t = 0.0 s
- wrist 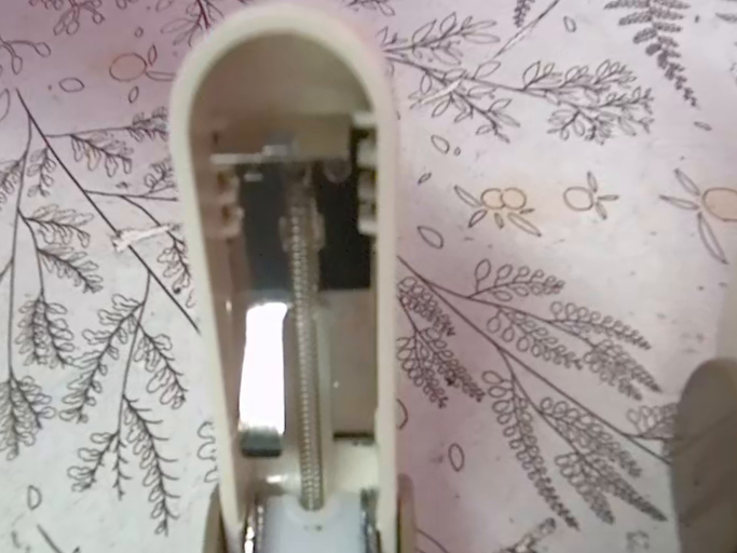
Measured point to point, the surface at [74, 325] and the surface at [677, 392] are 111 mm apart.
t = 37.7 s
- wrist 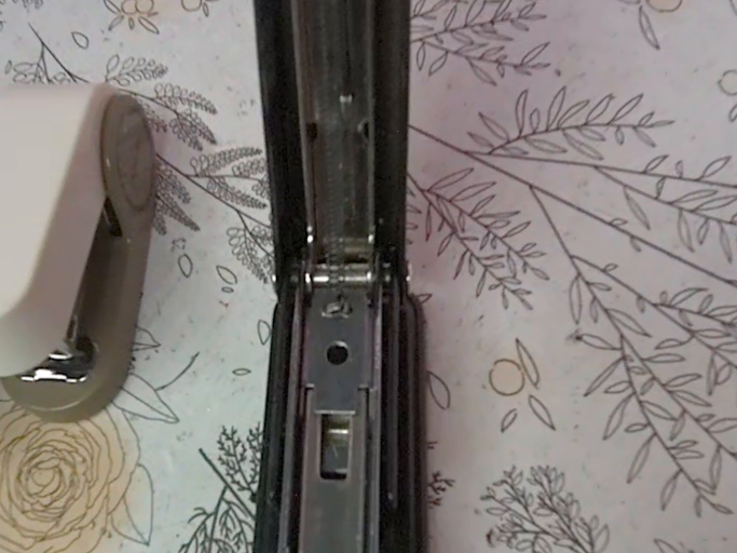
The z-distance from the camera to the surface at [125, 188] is 159 mm.
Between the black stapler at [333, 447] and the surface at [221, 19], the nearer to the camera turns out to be the black stapler at [333, 447].
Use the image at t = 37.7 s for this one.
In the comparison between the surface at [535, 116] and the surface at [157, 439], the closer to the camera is the surface at [157, 439].
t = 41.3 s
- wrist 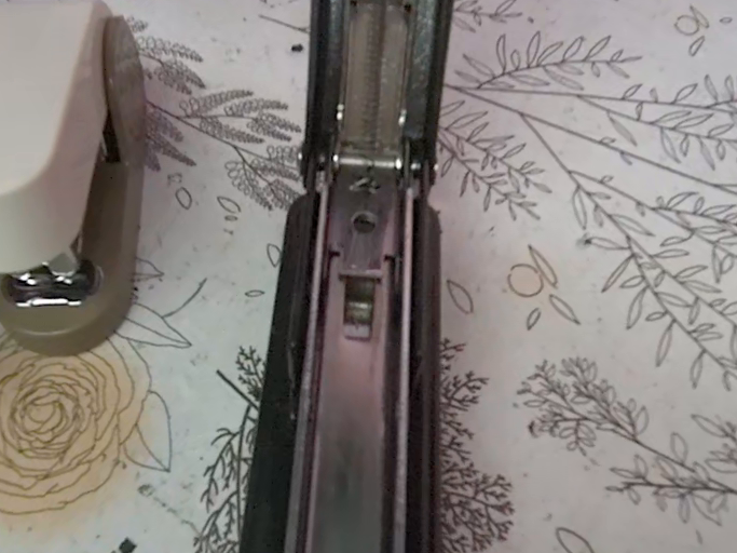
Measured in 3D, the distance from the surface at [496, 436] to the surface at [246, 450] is 47 mm.
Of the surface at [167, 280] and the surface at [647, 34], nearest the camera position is the surface at [167, 280].
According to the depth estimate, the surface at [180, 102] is 178 mm from the camera.
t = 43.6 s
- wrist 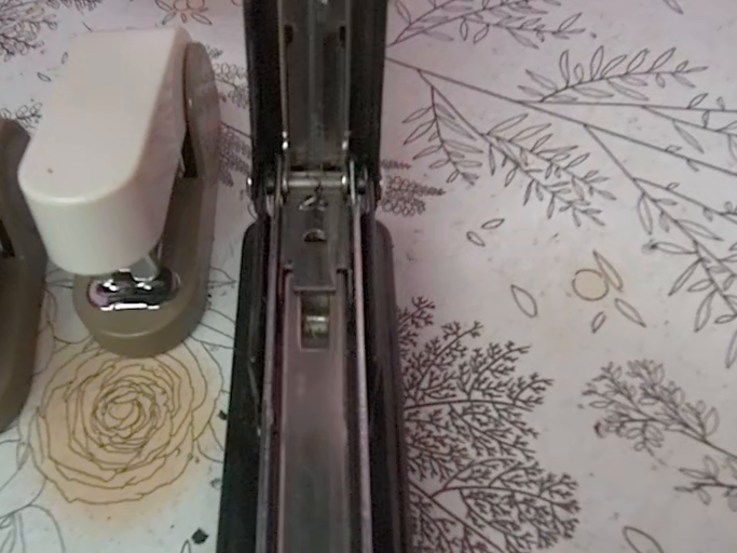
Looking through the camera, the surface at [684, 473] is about 134 mm away.
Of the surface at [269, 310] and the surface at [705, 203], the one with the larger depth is the surface at [705, 203].
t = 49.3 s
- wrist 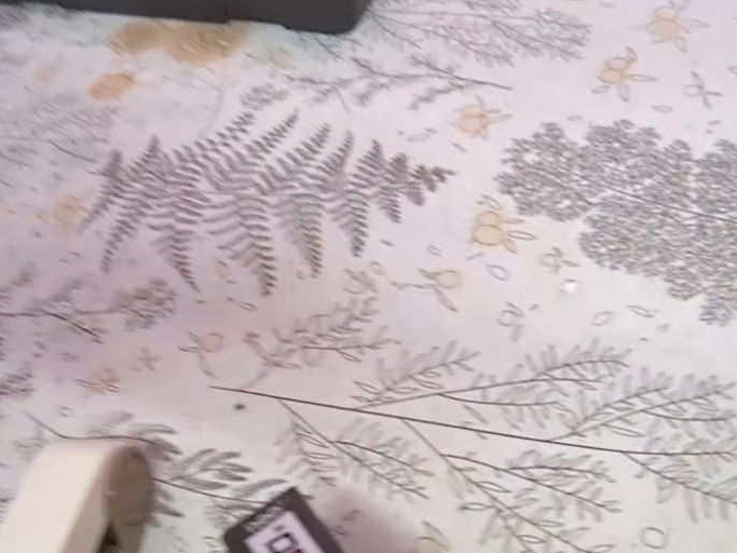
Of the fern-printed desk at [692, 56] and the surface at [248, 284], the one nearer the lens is the surface at [248, 284].
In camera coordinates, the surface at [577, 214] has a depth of 280 mm.
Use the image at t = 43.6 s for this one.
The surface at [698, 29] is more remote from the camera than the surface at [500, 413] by 58 mm.
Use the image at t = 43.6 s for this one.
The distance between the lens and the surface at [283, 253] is 129 mm.
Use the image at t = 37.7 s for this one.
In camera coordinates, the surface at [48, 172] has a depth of 137 mm.
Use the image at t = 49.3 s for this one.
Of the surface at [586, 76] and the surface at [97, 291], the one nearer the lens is the surface at [97, 291].
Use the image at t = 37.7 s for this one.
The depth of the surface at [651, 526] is 138 mm.
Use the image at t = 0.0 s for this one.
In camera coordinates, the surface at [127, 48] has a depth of 185 mm.
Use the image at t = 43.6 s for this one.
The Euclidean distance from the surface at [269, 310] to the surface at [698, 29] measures 140 mm.
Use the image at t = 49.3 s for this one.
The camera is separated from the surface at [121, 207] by 317 mm.
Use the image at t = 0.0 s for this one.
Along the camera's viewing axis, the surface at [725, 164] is 158 mm out.
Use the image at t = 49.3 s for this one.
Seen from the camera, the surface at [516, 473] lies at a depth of 215 mm.
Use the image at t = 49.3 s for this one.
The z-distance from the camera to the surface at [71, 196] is 325 mm.
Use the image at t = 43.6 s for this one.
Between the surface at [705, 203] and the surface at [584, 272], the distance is 32 mm.
